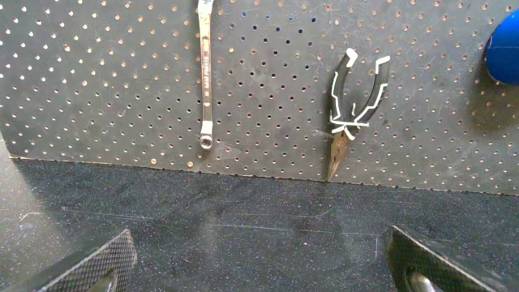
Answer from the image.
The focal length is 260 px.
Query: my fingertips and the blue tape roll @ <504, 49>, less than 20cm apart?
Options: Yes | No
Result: No
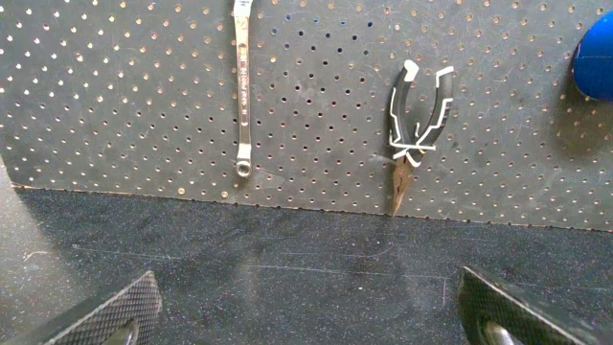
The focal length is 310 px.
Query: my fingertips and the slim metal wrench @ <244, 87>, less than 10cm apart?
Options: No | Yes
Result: No
